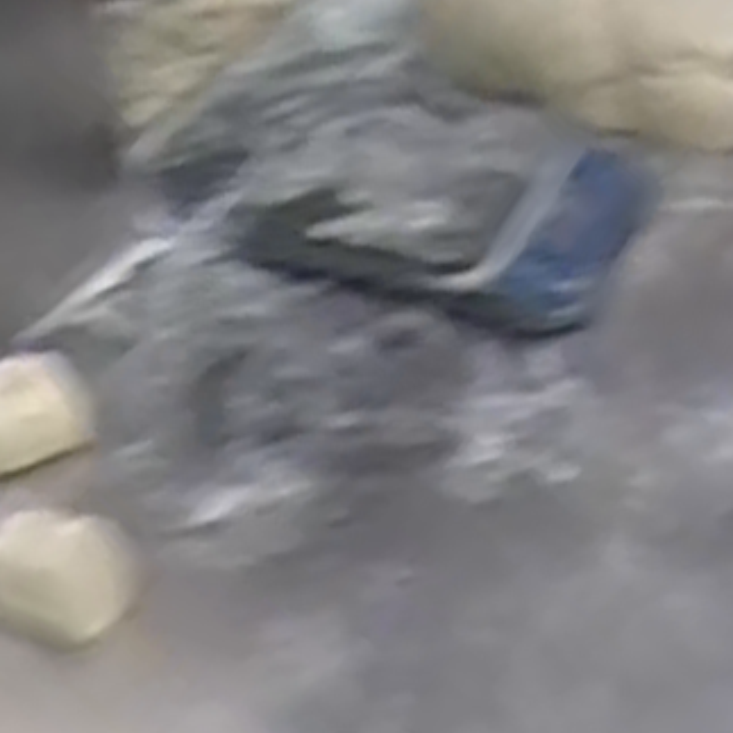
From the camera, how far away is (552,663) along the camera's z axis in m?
0.768

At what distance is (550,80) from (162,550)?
0.430m

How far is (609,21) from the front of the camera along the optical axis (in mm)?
1069

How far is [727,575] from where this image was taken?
0.797 m

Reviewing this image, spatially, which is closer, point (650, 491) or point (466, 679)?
point (466, 679)

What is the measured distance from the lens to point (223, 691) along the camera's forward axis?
0.773 m

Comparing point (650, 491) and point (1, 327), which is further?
point (1, 327)

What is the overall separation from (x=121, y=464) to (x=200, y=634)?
5.04 inches

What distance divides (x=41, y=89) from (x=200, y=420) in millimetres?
189

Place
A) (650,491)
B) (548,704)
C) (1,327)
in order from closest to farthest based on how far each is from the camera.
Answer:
(548,704), (650,491), (1,327)

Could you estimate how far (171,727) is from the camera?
762 millimetres

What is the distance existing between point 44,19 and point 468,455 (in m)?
0.298

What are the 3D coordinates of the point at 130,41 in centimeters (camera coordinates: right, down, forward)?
(-13.8, -19.0, 111.1)

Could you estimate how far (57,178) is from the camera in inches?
38.95

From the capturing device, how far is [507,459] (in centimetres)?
88.2

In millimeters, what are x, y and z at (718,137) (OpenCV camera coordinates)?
(207, -135, 1068)

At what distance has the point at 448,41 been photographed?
3.811 feet

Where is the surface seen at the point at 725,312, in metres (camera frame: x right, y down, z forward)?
(0.191, -0.029, 0.957)

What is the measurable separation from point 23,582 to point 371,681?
155 millimetres

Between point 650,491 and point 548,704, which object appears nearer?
point 548,704

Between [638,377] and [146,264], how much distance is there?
28.3cm

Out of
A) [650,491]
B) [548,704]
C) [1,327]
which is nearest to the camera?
[548,704]

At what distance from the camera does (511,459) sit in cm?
88.2
